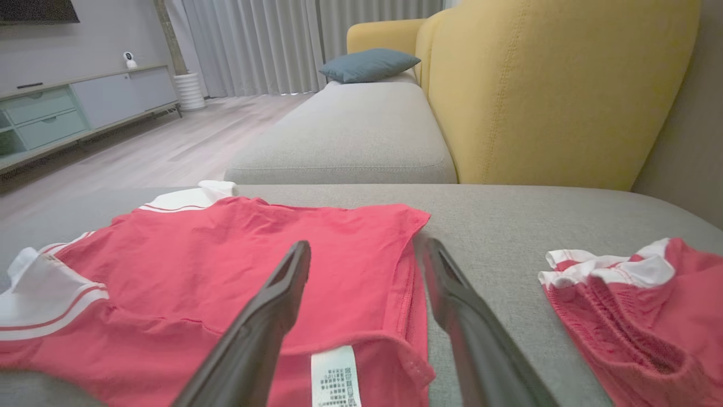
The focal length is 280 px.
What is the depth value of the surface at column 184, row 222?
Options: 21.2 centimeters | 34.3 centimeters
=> 34.3 centimeters
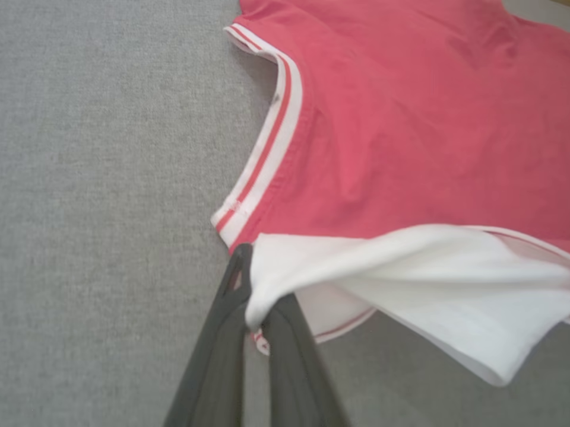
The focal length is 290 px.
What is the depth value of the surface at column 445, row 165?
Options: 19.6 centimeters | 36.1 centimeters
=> 19.6 centimeters
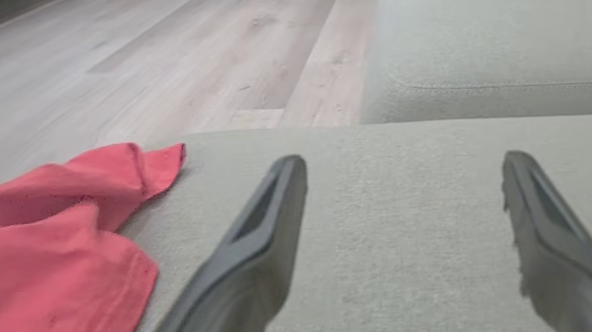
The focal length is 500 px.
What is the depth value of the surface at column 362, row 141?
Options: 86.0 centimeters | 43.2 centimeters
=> 43.2 centimeters
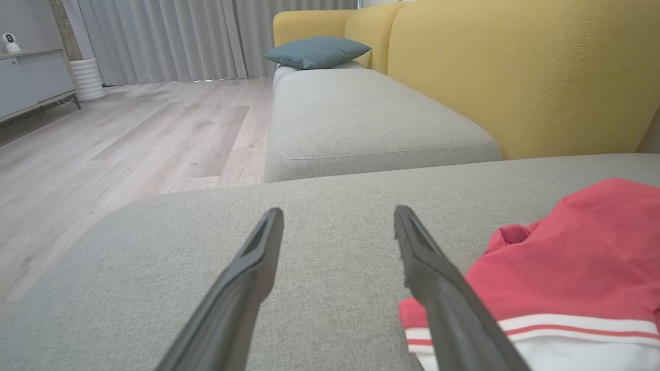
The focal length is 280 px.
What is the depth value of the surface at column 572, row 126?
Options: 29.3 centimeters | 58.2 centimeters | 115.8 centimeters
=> 58.2 centimeters
